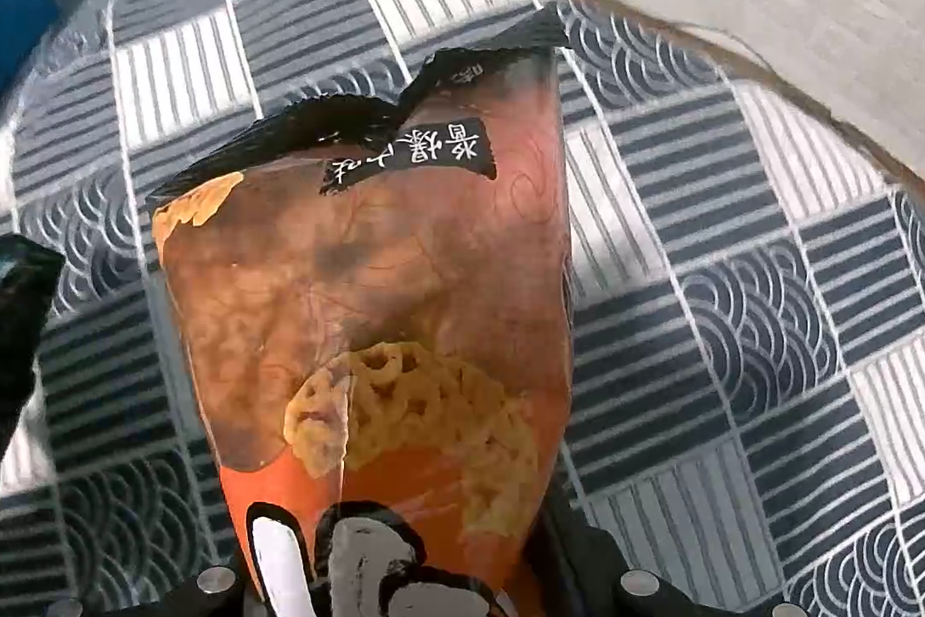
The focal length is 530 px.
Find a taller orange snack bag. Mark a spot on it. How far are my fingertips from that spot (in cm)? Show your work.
Where the fingertips would meet: pixel (433, 496), depth ~ 12.9 cm
Taller orange snack bag: pixel (363, 263), depth ~ 7.7 cm
Forward = object depth - fingertip depth = 7.7 - 12.9 = -5.2 cm
Right of the fingertips ~ -1.1 cm
Down from the fingertips ~ -4.9 cm
Distance = sqrt(forward**2 + right**2 + down**2) = sqrt((-5.2)**2 + (-1.1)**2 + (-4.9)**2) = 7.2 cm
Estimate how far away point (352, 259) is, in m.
0.08
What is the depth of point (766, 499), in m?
0.19
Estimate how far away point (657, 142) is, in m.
0.21
